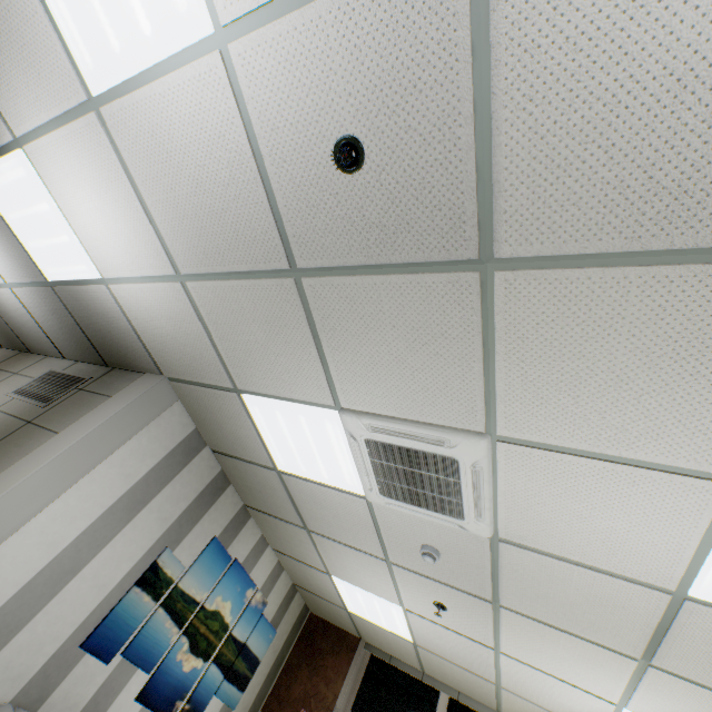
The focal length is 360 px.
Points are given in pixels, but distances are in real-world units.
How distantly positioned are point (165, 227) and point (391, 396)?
1.76 meters

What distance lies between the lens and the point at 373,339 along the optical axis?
1.98 meters

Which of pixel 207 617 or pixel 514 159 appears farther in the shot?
pixel 207 617

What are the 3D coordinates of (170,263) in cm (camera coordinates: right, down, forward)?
(-125, -63, 241)

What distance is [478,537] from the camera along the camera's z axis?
2.59m

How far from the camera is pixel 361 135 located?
4.61ft

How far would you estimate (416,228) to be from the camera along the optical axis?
1516mm

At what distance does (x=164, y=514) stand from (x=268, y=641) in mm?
3021

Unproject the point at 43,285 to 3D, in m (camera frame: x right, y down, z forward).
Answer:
(-3.10, -0.70, 3.53)

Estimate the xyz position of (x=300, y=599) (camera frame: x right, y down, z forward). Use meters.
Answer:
(-0.89, 3.94, 5.78)

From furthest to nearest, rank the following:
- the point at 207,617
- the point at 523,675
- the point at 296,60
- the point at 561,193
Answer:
the point at 207,617, the point at 523,675, the point at 296,60, the point at 561,193

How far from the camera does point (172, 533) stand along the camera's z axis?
3668 millimetres

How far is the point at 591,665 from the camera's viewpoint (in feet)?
9.50

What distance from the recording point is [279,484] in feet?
12.0

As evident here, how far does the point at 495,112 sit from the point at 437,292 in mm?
692

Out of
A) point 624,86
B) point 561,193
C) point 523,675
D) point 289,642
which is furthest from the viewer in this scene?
point 289,642

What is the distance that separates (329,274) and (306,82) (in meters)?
0.80

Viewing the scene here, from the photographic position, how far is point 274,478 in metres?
3.63

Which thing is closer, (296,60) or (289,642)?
(296,60)

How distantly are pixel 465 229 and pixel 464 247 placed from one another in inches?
2.8

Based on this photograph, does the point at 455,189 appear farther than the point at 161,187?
No

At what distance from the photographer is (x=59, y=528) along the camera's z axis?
110 inches

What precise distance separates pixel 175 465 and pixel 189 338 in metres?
1.57
